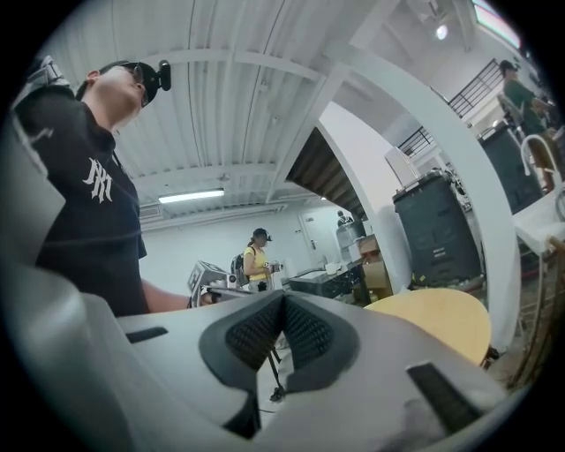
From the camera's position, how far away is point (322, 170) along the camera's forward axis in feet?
8.315

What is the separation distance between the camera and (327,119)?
158.3 cm

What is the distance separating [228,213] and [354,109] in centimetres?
406.0

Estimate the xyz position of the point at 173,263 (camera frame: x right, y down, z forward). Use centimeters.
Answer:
(-271.1, 97.8, 273.8)

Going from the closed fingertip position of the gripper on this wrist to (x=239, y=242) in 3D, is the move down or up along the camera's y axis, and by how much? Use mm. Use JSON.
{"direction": "down", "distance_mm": 424}

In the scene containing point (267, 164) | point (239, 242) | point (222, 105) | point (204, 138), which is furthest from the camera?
point (239, 242)

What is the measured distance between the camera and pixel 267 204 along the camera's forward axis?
143.76 inches

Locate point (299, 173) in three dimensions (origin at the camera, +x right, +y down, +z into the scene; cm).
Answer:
(35.7, -103.8, 261.5)

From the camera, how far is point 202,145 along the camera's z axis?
5.419 ft

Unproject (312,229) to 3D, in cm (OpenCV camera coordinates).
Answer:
(97.5, 17.8, 417.7)

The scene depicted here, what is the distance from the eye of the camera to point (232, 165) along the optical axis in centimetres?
222.3

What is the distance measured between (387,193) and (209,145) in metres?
2.515

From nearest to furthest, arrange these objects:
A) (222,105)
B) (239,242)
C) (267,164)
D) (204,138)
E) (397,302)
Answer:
(397,302)
(222,105)
(204,138)
(267,164)
(239,242)

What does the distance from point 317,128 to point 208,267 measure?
212.4 cm

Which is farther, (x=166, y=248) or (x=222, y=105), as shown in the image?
(x=166, y=248)

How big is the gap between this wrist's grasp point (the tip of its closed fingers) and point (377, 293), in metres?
1.539

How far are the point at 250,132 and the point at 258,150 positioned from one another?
38.3cm

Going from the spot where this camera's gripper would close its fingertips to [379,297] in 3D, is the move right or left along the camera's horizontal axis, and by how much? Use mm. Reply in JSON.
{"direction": "right", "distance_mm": 996}

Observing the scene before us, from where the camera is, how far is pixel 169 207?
2582mm

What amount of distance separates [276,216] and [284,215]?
256 millimetres

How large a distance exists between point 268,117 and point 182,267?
3637mm

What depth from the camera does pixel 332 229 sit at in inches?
171.19

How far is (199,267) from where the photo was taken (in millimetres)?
251

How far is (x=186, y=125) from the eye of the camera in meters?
1.277

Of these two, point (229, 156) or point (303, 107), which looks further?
point (229, 156)

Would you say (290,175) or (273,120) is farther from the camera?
(290,175)

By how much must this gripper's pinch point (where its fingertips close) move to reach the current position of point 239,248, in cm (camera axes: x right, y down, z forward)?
(-110.4, 57.9, 327.7)
